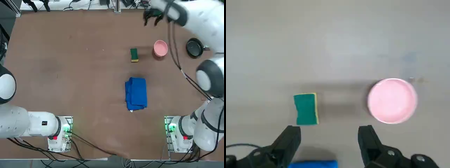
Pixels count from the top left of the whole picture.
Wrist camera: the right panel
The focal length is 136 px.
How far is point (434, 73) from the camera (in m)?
0.426
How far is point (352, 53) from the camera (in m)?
0.427
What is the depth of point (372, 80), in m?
0.437
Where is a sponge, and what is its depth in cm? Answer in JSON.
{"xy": [306, 109], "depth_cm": 43.5}
